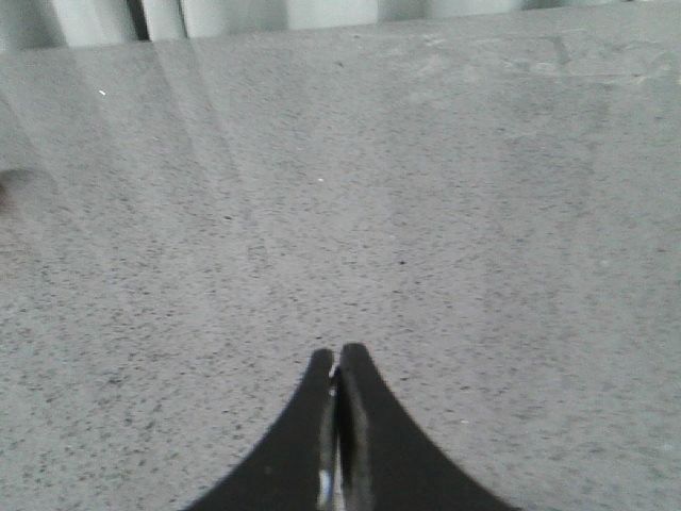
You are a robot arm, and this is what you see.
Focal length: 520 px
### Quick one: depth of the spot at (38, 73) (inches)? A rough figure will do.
Depth: 23 in.

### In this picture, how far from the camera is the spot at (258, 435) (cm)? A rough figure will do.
That's 24 cm.

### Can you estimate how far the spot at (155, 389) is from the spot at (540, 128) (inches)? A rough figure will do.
It comes to 13 in.

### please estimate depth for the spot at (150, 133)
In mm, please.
The camera is 462 mm from the spot at (150, 133).

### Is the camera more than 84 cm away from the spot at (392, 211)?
No.

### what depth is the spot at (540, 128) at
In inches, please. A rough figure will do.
Approximately 17 in.

